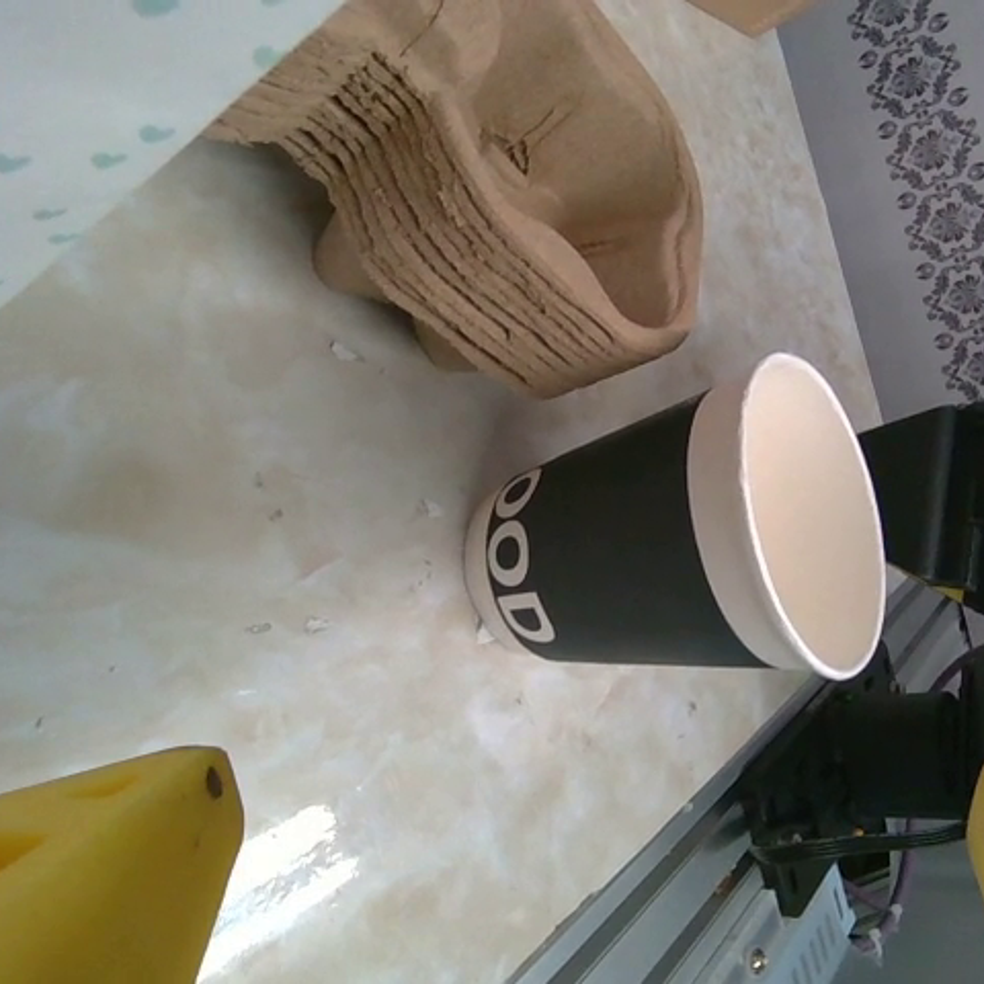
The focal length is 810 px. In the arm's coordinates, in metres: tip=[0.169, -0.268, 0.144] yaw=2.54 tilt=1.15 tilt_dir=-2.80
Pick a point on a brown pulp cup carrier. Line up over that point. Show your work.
Brown pulp cup carrier: pixel (437, 128)
Where the gripper would land: (108, 794)
Gap right in the image ≈ 0.003 m
Gap up in the image ≈ 0.135 m
Image right, in the arm's axes = (cos(yaw), sin(yaw)) = (cos(2.54), sin(2.54)) = (-0.824, 0.566)
Image up, in the arm's axes = (-sin(yaw), cos(yaw)) = (-0.566, -0.824)
Move = gap right × image right + gap up × image up = 0.003 × (-0.824, 0.566) + 0.135 × (-0.566, -0.824) = (-0.079, -0.110) m
Target = tip + move = (0.169, -0.268) + (-0.079, -0.110) = (0.090, -0.378) m
Length of the move = √((-0.079)² + (-0.110)²) = 0.135 m
Lined up to begin with (within 0.02 m)? 0.135 ≥ 0.02, so no
